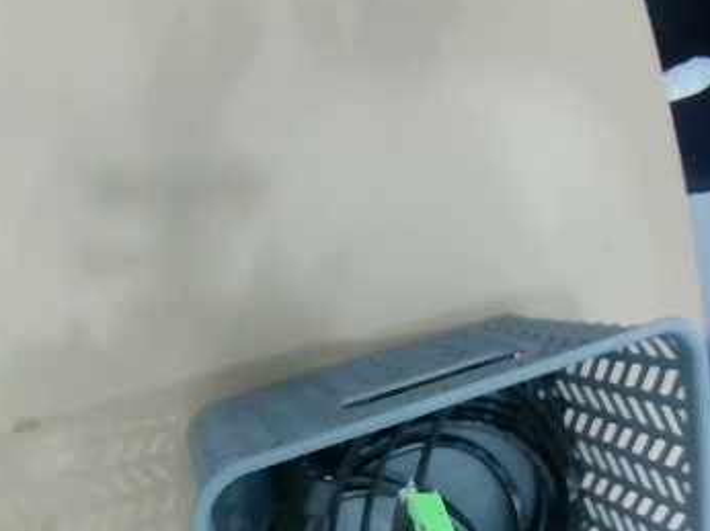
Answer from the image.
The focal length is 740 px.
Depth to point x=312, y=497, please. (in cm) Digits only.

34.4

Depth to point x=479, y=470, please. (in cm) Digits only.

40.5

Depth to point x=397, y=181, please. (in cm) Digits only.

38.5

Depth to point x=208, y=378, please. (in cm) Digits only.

35.9

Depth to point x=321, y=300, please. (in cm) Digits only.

37.6

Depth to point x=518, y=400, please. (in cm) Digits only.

40.1

